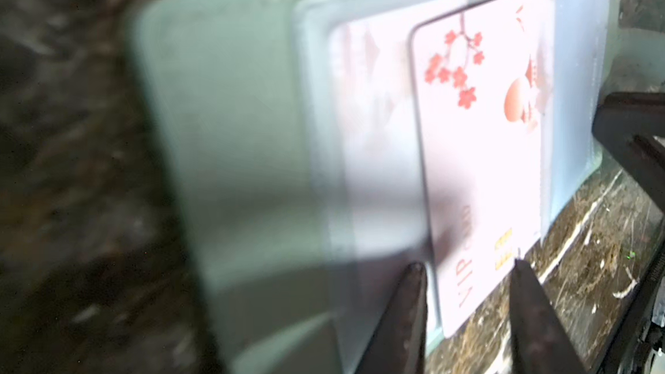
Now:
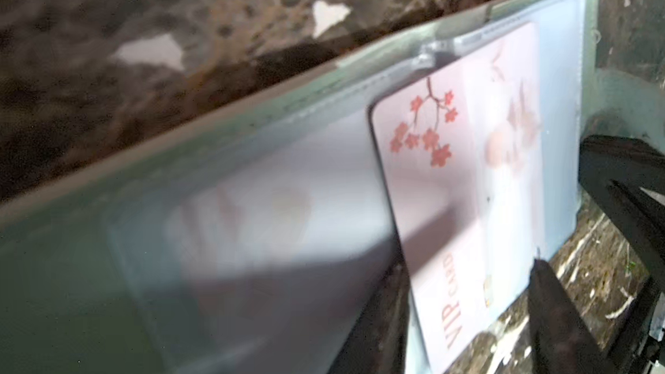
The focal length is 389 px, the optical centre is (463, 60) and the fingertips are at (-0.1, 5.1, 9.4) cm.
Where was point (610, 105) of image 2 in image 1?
[628, 62]
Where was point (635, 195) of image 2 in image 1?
[655, 147]
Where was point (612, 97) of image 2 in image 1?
[628, 47]
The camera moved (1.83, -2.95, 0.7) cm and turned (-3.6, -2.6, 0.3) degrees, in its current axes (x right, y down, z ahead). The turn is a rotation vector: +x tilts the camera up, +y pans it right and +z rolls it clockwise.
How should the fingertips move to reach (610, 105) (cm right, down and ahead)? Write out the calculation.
Same point in image 1: (628, 62)
Lens distortion: small
Without the rotation = (628, 62) rotated by (3.6, 2.6, -0.3) degrees = (650, 36)
Parallax in y = 36 - 105 = -69 px
Pixels from centre = 36 - 60 = -24 px
Depth = (focal length * move down - pixels from centre * move ahead) / parallax = (389 * (-2.95) - (-24) * 0.7) / (-69) = (-1147.55 - (-16.8)) / (-69) = -1130.75 / (-69) = 16.4 cm
Right of the camera = (x - centre x) * depth / focal length = (610 - 463) * 16.4 / 389 = 6.2 cm
Down from the camera = (y - centre y) * depth / focal length = (105 - 60) * 16.4 / 389 = 1.9 cm
From the fingertips = (right, down, depth) - fingertips = (6.2, 1.9, 16.4) - (-0.1, 5.1, 9.4) = (6.3, -3.2, 7.0) cm
Would the fingertips close on that exact spot? no
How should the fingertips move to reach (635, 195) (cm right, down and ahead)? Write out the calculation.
Same point in image 1: (655, 147)
Lens distortion: small
Without the rotation = (655, 147) rotated by (3.6, 2.6, -0.3) degrees = (675, 122)
Parallax in y = 122 - 195 = -73 px
Pixels from centre = 122 - 60 = 62 px
Depth = (focal length * move down - pixels from centre * move ahead) / parallax = (389 * (-2.95) - 62 * 0.7) / (-73) = (-1147.55 - 43.4) / (-73) = -1190.95 / (-73) = 16.3 cm
Right of the camera ≈ 7.2 cm
Down from the camera ≈ 5.3 cm
From the fingertips = (right, down, depth) - fingertips = (7.2, 5.3, 16.3) - (-0.1, 5.1, 9.4) = (7.3, 0.2, 6.9) cm
Would the fingertips close on that exact spot? no
